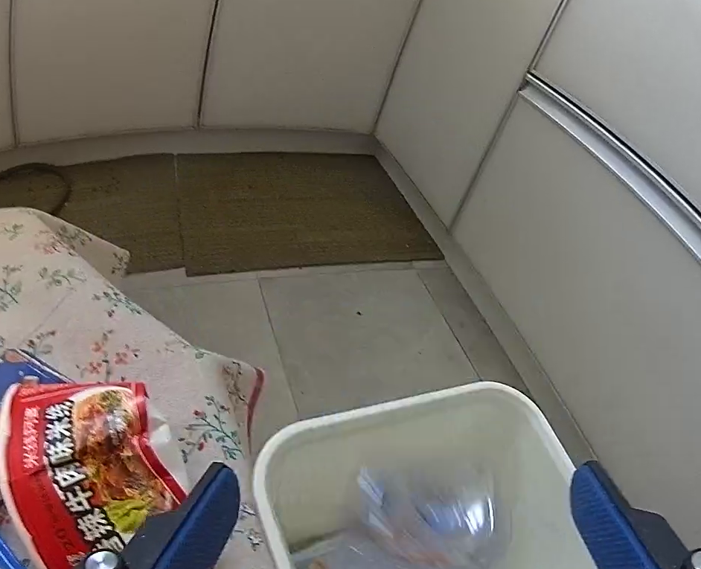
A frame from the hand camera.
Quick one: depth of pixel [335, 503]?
33.8 cm
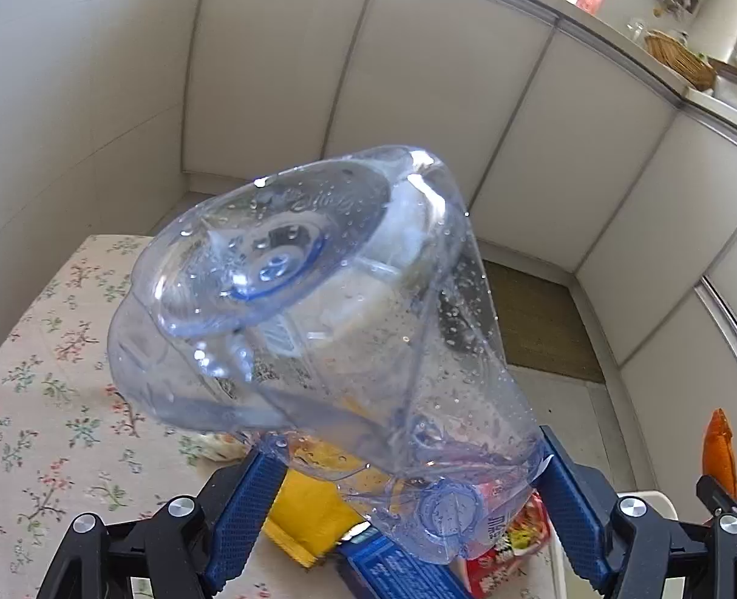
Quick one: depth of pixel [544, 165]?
82.7 cm
